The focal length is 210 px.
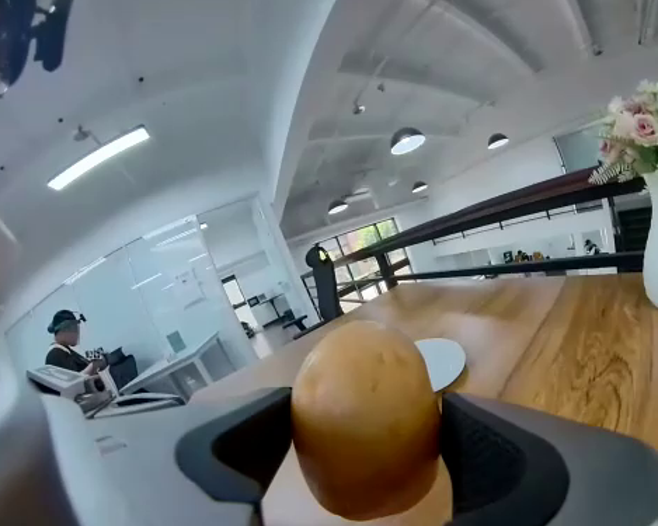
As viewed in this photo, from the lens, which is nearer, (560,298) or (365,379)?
(365,379)

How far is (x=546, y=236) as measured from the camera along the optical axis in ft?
11.974

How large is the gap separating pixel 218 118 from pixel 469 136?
6.063 meters

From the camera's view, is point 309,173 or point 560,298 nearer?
point 560,298

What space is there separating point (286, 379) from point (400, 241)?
0.806 meters

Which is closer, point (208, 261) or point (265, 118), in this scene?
point (265, 118)

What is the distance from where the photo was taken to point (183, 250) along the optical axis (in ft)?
9.348

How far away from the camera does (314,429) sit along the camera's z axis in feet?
0.226

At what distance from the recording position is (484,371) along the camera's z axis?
23.9 centimetres

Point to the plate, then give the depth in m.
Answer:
(448, 361), 0.296 m

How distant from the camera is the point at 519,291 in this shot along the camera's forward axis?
395 mm

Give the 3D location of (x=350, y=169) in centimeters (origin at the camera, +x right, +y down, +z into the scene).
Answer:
(57.6, -286.2, 624.2)

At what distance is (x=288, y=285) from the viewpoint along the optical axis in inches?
130.47

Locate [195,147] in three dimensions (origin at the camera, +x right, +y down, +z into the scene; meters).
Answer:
(-2.071, -1.777, 2.928)

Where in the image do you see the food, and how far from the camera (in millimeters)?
[364,417], 65 millimeters

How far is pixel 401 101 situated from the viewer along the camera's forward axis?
11.779 ft

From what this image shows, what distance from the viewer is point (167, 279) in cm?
272.9

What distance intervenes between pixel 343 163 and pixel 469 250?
469.1 cm

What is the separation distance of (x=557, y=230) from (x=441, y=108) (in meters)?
4.064
